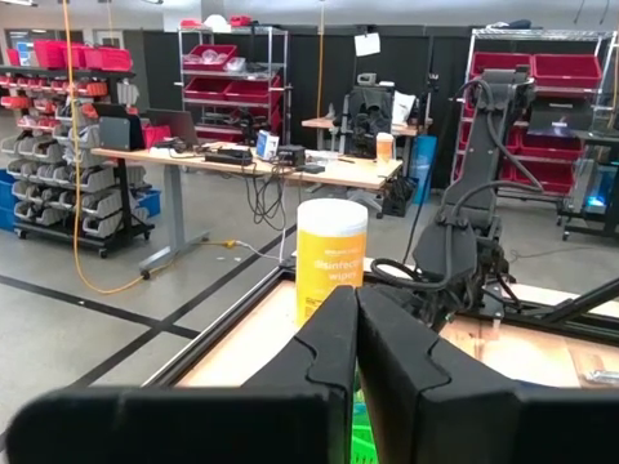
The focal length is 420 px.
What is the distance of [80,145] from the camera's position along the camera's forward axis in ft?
8.550

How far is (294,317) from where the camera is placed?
2.410ft

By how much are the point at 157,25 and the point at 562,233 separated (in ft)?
16.702

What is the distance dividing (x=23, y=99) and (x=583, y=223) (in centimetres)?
462.1

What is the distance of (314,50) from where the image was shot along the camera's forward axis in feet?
15.501

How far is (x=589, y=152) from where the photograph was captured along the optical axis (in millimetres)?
3614

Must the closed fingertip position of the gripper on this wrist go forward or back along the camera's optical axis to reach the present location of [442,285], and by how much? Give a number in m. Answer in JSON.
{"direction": "forward", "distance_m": 0.323}

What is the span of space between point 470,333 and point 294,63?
4.665 meters

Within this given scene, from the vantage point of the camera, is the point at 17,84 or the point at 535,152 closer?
the point at 17,84

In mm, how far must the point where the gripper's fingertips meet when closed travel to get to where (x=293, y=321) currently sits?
627

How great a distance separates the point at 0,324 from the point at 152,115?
149.7 centimetres

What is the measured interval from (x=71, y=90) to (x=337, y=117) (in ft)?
8.613

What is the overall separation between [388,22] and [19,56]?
347.7cm

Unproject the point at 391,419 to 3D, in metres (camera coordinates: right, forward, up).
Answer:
(0.015, 0.073, -0.033)

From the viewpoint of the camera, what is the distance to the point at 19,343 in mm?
1991

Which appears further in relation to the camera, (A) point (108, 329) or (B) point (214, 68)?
(B) point (214, 68)

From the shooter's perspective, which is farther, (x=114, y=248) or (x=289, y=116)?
(x=289, y=116)

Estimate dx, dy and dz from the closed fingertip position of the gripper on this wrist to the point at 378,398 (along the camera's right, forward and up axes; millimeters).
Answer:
(1, -28, -13)

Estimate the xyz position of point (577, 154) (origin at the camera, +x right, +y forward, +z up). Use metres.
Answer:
(2.389, 3.655, 0.696)

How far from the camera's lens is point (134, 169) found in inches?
122.41

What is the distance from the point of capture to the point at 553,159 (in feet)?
12.210

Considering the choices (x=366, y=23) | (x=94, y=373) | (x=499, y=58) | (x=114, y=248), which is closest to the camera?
(x=94, y=373)

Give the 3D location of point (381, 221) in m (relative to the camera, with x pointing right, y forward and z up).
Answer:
(0.648, 3.766, 0.098)

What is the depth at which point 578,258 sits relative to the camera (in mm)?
3121

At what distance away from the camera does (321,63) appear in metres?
4.714

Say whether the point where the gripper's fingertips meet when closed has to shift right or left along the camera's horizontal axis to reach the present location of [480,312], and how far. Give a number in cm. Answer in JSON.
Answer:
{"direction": "right", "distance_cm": 29.0}

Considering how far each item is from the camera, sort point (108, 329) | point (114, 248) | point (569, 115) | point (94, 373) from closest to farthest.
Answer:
point (94, 373) → point (108, 329) → point (114, 248) → point (569, 115)
